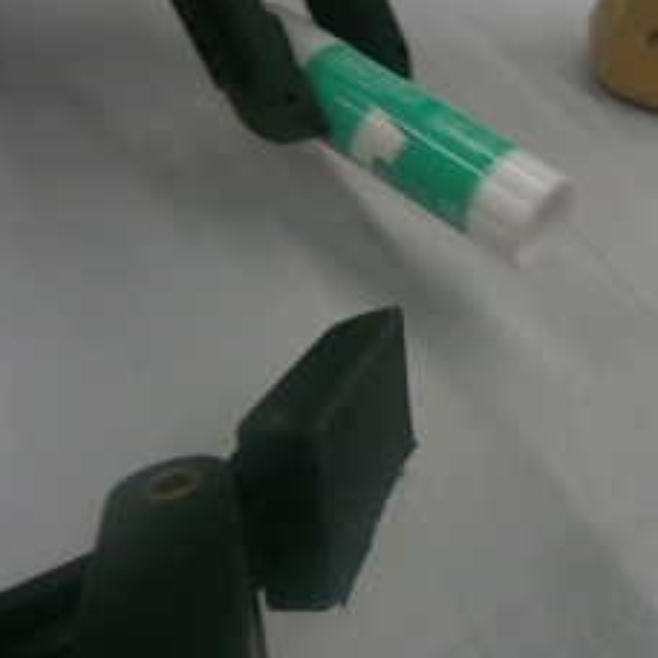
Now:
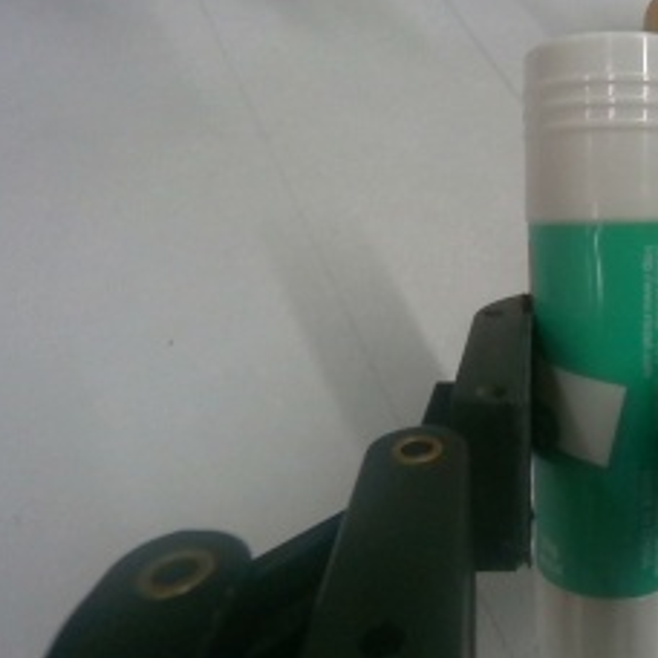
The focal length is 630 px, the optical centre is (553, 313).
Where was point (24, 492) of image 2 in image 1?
[1, 511]
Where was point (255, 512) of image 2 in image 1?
hidden
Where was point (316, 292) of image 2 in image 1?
[276, 308]
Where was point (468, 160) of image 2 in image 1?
hidden
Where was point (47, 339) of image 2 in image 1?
[22, 370]
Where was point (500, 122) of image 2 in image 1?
hidden
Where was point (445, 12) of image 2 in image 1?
hidden
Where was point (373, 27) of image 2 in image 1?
hidden
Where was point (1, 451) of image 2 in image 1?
out of view
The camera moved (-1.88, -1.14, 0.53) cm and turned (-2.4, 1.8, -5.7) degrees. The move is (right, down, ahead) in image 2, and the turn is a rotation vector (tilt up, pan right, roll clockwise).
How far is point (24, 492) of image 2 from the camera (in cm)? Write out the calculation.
Match in image 1: (1, 511)
Lens distortion: small
Corrected for the turn = (1, 511) rotated by (2.4, -1.8, 5.7) degrees = (-45, 430)
Disparity in x = -45 - 24 = -69 px
Pixels from centre = -45 - 553 = -598 px
Depth = (focal length × move right - pixels from centre × move ahead) / disparity = (630 × (-1.88) - (-598) × 0.53) / (-69) = (-1184.4 - (-316.94)) / (-69) = -867.46 / (-69) = 12.6 cm
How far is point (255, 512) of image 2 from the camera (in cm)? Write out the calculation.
Match in image 1: hidden, so can't triangulate
Estimated depth ≈ 13.3 cm
